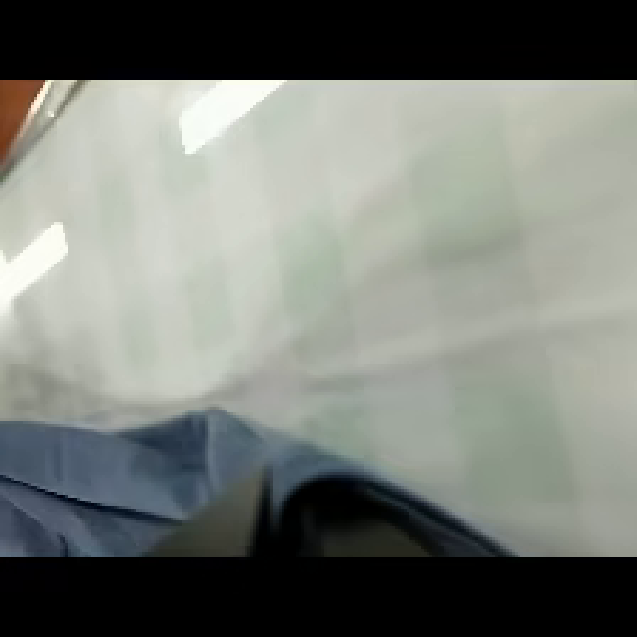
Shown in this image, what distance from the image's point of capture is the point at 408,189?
0.23 meters

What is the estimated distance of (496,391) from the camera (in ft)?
0.71

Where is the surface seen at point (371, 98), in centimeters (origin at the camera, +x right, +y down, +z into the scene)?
(3.5, -9.4, 23.9)

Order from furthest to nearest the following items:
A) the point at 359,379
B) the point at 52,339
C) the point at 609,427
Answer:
the point at 52,339, the point at 359,379, the point at 609,427

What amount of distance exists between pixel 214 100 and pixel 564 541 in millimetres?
239

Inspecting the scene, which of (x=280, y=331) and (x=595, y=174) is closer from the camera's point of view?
(x=595, y=174)

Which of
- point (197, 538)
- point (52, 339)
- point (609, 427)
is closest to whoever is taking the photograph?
point (197, 538)

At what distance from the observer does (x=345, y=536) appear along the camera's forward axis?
140 mm

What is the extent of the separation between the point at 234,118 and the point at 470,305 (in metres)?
0.15

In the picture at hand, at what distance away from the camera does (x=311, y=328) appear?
279mm

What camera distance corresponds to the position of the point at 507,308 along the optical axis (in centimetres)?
20.8

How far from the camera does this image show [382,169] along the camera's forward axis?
0.784 ft

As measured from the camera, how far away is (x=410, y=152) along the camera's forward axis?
0.23m

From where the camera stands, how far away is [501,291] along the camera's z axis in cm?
20.9

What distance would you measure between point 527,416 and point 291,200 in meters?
0.13

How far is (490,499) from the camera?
22.2 cm

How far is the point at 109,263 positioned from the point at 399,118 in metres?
0.23

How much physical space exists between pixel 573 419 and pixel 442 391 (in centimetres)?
4.7

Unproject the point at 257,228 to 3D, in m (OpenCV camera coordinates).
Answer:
(-0.009, -0.057, 0.297)

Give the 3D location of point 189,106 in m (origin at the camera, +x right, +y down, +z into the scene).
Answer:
(-0.043, -0.123, 0.324)

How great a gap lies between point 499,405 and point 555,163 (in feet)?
0.25

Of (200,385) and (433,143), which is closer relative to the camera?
(433,143)

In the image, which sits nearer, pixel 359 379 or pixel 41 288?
pixel 359 379
